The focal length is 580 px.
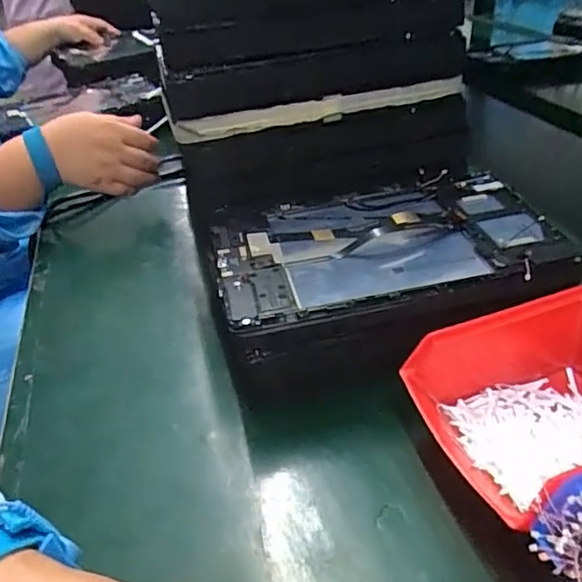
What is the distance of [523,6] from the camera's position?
167.2 cm

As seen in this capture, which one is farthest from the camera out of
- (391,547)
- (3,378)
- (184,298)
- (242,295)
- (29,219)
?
(3,378)

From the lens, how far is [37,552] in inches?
9.30

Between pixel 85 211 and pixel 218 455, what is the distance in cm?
42.8

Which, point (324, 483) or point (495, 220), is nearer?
point (324, 483)

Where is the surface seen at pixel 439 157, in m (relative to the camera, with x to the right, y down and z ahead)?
(0.129, -0.116, 0.509)

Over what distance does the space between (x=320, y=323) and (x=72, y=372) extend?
21.1 cm

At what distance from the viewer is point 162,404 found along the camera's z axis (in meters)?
0.409

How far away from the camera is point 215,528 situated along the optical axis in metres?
0.320

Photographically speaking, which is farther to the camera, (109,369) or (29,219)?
(29,219)

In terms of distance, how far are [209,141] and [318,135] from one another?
0.294 feet

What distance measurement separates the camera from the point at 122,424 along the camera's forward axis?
1.295 feet

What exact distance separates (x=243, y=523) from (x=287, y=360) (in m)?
0.098

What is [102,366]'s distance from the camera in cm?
45.4

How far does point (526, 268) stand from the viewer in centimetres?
37.0

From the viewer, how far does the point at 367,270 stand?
1.281 ft

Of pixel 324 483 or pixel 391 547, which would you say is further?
pixel 324 483

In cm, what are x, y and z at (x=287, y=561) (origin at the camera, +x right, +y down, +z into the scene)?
(-0.2, 14.1, 30.4)

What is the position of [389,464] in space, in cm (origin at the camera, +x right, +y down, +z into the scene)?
(5.8, 10.3, 34.5)

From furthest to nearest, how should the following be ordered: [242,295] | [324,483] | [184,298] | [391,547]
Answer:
[184,298] > [242,295] > [324,483] > [391,547]

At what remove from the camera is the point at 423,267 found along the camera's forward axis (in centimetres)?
39.1

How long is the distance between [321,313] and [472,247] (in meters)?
0.123

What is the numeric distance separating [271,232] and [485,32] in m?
1.126
